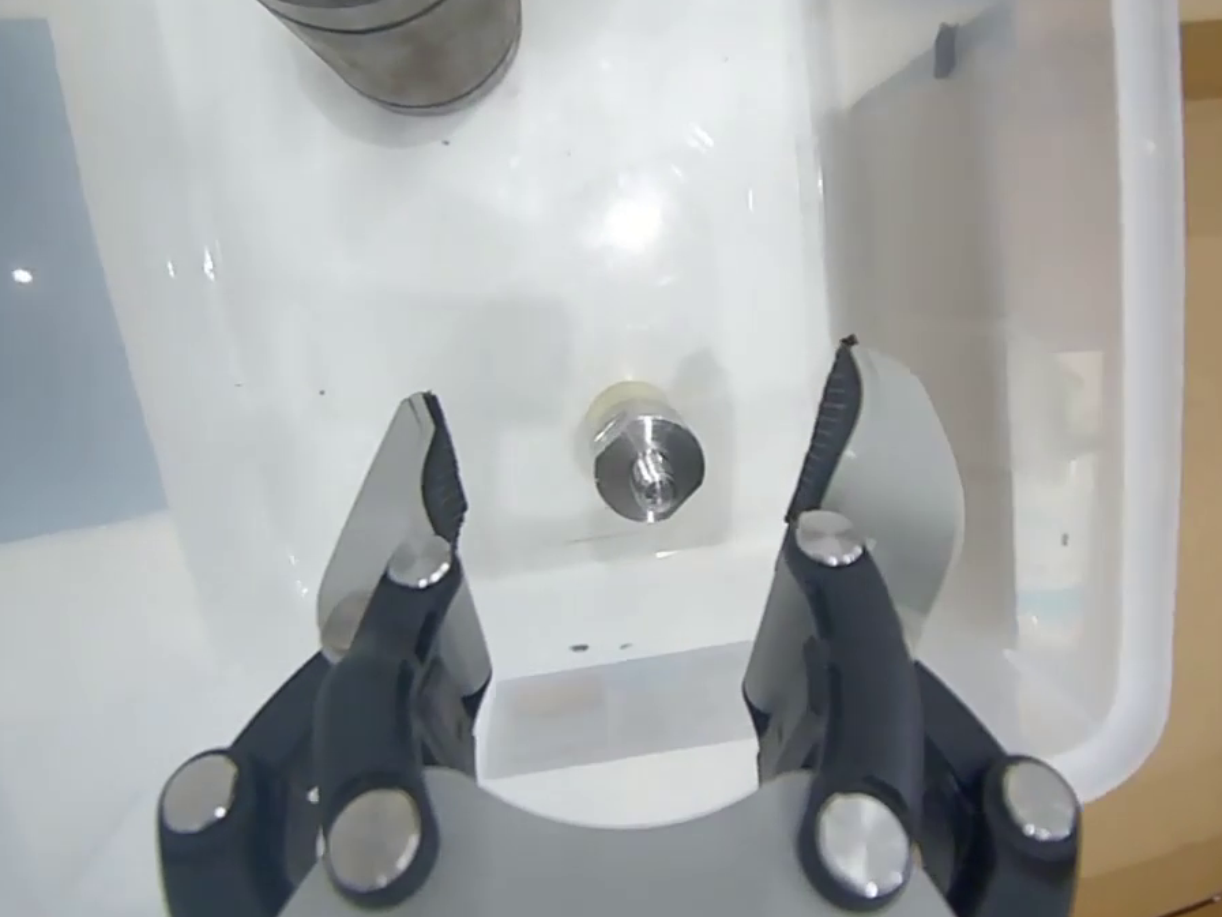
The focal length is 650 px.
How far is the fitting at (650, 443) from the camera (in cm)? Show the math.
Real span ≈ 2.5 cm
Opposite edges: (596, 485), (681, 420)
Span in pixels = √((681 − 596)² + (485 − 420)²) = 107 px
Distance from the camera = focal length × real span ÷ span in pixels = 650 × 2.5 ÷ 107 = 15.2 cm
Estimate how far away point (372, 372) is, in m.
0.178
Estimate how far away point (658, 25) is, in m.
0.171
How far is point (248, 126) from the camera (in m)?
0.165
